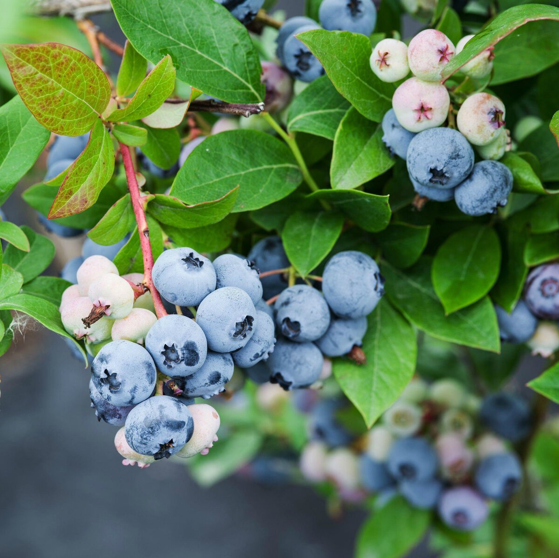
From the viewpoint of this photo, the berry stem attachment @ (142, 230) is 0.21 m away.
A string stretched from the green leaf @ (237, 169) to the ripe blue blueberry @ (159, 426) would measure 0.07 m.
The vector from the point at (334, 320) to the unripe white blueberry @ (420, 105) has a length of 0.06 m.
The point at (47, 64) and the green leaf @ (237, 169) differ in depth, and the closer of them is the point at (47, 64).
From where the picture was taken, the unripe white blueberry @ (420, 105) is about 0.21 m away.
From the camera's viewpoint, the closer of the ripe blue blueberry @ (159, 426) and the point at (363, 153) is the ripe blue blueberry @ (159, 426).
